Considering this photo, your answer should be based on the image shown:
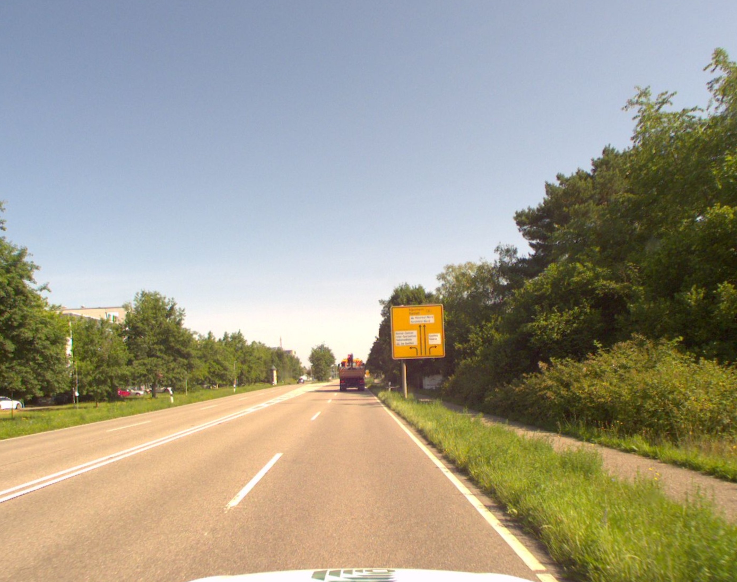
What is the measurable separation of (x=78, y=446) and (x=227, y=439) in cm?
365

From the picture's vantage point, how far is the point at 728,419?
9970 millimetres

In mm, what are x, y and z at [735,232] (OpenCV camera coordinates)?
(10615, -1569, 15949)

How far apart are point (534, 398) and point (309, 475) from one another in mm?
10371

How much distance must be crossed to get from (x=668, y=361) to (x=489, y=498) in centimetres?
956

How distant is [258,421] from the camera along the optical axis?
56.4 feet

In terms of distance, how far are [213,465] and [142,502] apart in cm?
257

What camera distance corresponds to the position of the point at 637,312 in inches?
643

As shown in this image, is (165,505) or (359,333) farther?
(359,333)

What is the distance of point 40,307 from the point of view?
98.9 feet

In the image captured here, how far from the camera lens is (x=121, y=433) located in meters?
15.2

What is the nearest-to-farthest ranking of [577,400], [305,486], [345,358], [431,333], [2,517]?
[2,517] → [305,486] → [577,400] → [431,333] → [345,358]

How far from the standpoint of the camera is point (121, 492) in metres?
6.51

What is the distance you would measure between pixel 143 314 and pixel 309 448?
50.1m

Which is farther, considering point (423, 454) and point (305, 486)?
point (423, 454)

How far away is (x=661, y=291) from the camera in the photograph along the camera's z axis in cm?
1914

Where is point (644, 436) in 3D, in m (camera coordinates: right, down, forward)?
(5.82, 3.07, 10.83)

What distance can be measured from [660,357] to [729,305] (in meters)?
2.32

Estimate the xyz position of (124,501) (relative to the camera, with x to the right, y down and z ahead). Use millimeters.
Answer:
(-3068, 2589, 5997)

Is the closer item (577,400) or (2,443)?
(577,400)

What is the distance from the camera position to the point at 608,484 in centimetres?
591

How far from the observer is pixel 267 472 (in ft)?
24.9

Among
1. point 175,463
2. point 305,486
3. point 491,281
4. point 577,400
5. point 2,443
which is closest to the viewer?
point 305,486
